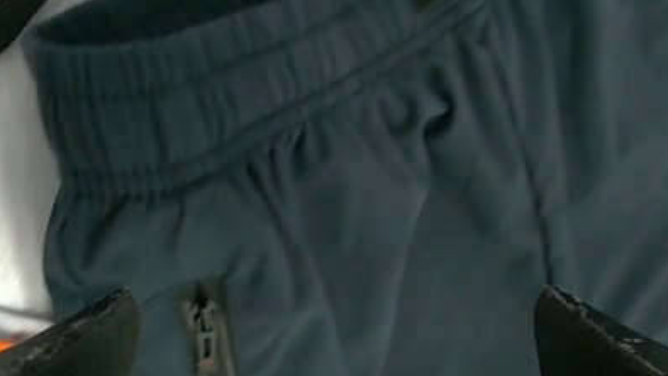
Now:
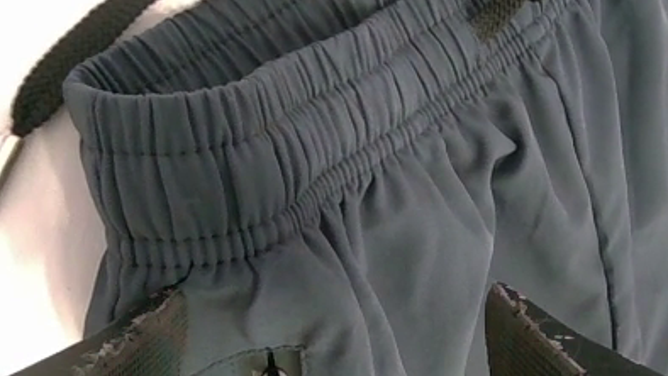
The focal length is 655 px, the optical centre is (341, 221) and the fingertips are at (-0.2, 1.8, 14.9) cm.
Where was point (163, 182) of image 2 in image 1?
[100, 123]
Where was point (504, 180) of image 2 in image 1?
[438, 139]
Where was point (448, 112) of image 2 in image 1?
[381, 75]
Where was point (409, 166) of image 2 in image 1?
[339, 122]
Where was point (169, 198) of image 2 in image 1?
[105, 137]
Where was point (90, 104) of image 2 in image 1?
[38, 55]
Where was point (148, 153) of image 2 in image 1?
[86, 98]
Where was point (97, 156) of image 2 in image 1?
[45, 99]
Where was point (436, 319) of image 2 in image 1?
[365, 259]
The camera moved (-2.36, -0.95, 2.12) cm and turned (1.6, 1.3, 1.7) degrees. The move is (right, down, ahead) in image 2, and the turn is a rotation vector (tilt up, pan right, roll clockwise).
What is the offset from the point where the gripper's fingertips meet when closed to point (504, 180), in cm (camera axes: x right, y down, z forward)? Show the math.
Match in image 1: (438, 139)
Lens distortion: small
Without the rotation = (438, 139) rotated by (-1.6, -1.3, -1.7) degrees = (420, 155)
Parallax in x = 420 − 504 = -84 px
Pixels from centre = 420 − 341 = 79 px
Depth = (focal length × move right − pixels from centre × move ahead) / parallax = (655 × (-2.36) − 79 × 2.12) / (-84) = (-1545.8 − 167.48) / (-84) = -1713.28 / (-84) = 20.4 cm
Right of the camera = (x − centre x) × depth / focal length = (504 − 341) × 20.4 / 655 = 5.1 cm
Down from the camera = (y − centre y) × depth / focal length = (180 − 221) × 20.4 / 655 = -1.3 cm
From the fingertips = (right, down, depth) − fingertips = (5.1, -1.3, 20.4) − (-0.2, 1.8, 14.9) = (5.3, -3.1, 5.5) cm
Would the fingertips close on that exact spot? no
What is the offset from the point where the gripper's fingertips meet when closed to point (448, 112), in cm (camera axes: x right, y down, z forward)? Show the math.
Match in image 1: (381, 75)
Lens distortion: small
Without the rotation = (381, 75) rotated by (-1.6, -1.3, -1.7) degrees = (362, 93)
Parallax in x = 362 − 448 = -86 px
Pixels from centre = 362 − 341 = 21 px
Depth = (focal length × move right − pixels from centre × move ahead) / parallax = (655 × (-2.36) − 21 × 2.12) / (-86) = (-1545.8 − 44.52) / (-86) = -1590.32 / (-86) = 18.5 cm
Right of the camera = (x − centre x) × depth / focal length = (448 − 341) × 18.5 / 655 = 3.0 cm
Down from the camera = (y − centre y) × depth / focal length = (112 − 221) × 18.5 / 655 = -3.1 cm
From the fingertips = (right, down, depth) − fingertips = (3.0, -3.1, 18.5) − (-0.2, 1.8, 14.9) = (3.2, -4.9, 3.6) cm
Would the fingertips close on that exact spot? no
